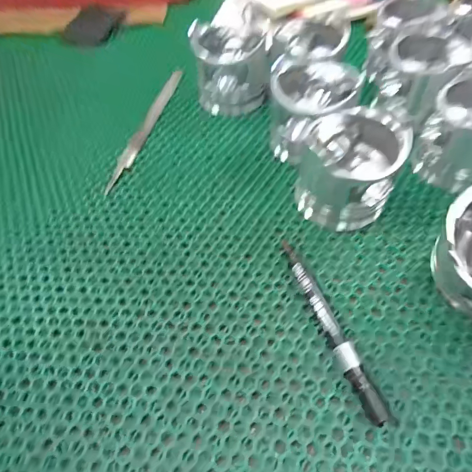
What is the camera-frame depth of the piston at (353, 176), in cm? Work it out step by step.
Edge pixels: (376, 108), (320, 225)
Physical span across the view ≈ 12.6 cm
Span in the image = √((376 - 320)² + (225 - 108)²) = 130 px
Focal length ≈ 350 px
Distance from the camera = focal length × physical span / span in the image = 350 × 12.6 / 130 = 33.9 cm
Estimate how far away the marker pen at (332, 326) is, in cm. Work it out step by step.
Edge pixels: (282, 242), (384, 424)
Physical span across the view ≈ 17.5 cm
Span in the image = √((384 - 282)² + (424 - 242)²) = 209 px
Distance from the camera = focal length × physical span / span in the image = 350 × 17.5 / 209 = 29.3 cm
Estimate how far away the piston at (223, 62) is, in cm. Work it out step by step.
Edge pixels: (225, 26), (225, 116)
Physical span across the view ≈ 11.8 cm
Span in the image = 116 - 26 = 90 px
Distance from the camera = focal length × physical span / span in the image = 350 × 11.8 / 90 = 45.9 cm
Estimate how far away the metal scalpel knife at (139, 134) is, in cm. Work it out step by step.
Edge pixels: (181, 71), (104, 195)
Physical span across the view ≈ 19.4 cm
Span in the image = √((181 - 104)² + (195 - 71)²) = 146 px
Distance from the camera = focal length × physical span / span in the image = 350 × 19.4 / 146 = 46.5 cm
